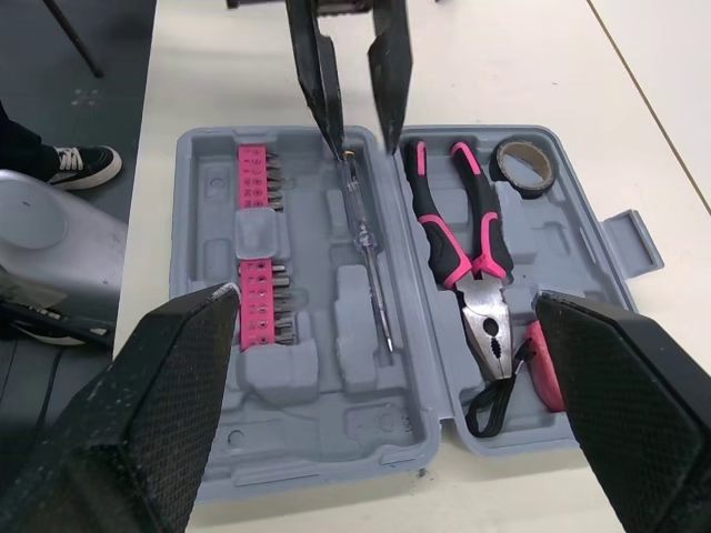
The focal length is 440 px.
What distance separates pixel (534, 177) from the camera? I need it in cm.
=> The camera is 28.5 centimeters from pixel (534, 177).
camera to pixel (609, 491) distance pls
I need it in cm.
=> It's 7.4 centimeters away.
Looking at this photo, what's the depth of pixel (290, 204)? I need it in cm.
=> Looks like 25.6 centimeters.
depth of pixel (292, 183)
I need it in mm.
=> About 262 millimeters.
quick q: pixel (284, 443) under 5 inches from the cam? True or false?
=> false
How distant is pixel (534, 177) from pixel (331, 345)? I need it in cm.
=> About 17.9 centimeters.
